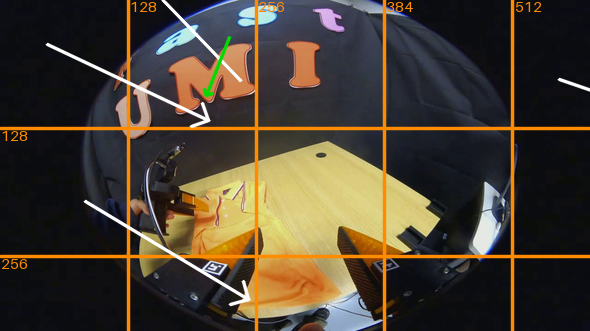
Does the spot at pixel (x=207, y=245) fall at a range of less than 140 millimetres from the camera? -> No
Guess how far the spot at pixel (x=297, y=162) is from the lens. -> The camera depth at the spot at pixel (x=297, y=162) is 685 millimetres.
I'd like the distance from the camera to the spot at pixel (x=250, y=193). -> The camera is separated from the spot at pixel (x=250, y=193) by 476 millimetres.
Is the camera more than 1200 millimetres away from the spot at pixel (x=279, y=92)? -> No
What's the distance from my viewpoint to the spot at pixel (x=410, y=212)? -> The distance from the camera to the spot at pixel (x=410, y=212) is 327 millimetres.
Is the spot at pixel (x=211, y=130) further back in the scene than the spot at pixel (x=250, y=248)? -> Yes
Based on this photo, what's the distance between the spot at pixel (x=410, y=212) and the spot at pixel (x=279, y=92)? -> The actual distance between the spot at pixel (x=410, y=212) and the spot at pixel (x=279, y=92) is close to 708 millimetres.
